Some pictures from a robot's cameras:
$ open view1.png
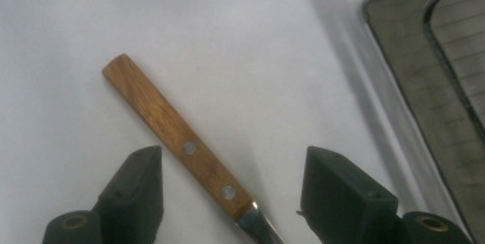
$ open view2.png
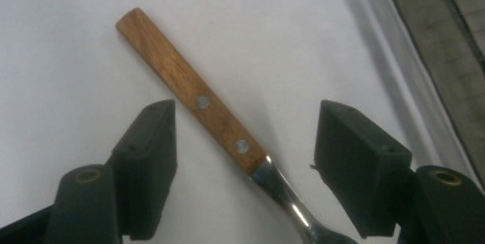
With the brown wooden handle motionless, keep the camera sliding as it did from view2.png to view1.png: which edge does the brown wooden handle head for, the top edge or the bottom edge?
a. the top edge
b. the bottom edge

b

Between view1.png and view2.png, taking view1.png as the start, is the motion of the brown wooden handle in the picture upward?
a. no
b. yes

b

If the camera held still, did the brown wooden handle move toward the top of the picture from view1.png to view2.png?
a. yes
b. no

a

